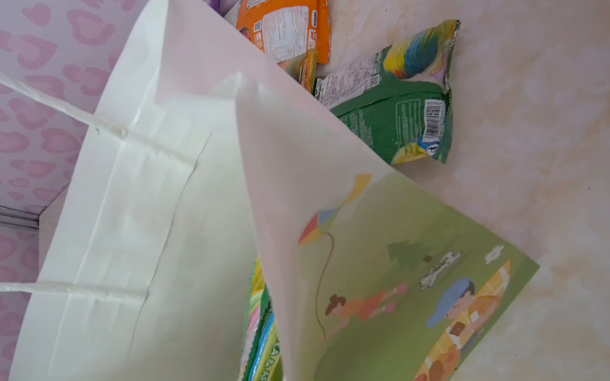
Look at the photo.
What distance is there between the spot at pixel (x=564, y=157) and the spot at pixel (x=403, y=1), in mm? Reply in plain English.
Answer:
The spot at pixel (x=564, y=157) and the spot at pixel (x=403, y=1) are 226 millimetres apart.
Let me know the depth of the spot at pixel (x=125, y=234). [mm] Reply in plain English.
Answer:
The spot at pixel (x=125, y=234) has a depth from the camera of 169 millimetres.
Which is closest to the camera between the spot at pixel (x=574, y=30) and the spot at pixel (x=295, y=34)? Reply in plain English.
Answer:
From the camera's viewpoint, the closer of the spot at pixel (x=574, y=30) and the spot at pixel (x=295, y=34) is the spot at pixel (x=574, y=30).
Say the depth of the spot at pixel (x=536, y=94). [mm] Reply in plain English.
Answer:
From the lens, the spot at pixel (x=536, y=94) is about 302 millimetres away.
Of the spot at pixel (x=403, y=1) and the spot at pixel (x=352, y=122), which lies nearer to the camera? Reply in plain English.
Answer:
Of the spot at pixel (x=403, y=1) and the spot at pixel (x=352, y=122), the one in front from the camera's view is the spot at pixel (x=352, y=122).
